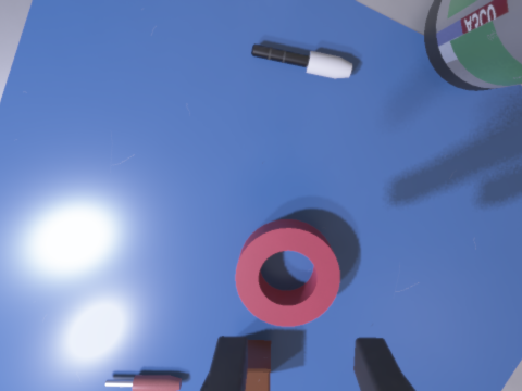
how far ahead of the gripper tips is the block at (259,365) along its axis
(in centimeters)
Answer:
7.4 centimeters.
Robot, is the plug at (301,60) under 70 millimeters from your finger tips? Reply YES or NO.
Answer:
NO.
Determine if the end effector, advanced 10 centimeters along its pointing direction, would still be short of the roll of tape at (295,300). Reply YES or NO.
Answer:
NO.
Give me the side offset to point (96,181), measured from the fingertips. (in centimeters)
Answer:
Left: 10.9 centimeters.
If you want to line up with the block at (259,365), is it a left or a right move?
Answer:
Left.
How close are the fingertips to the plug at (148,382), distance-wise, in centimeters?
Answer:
14.8 centimeters.
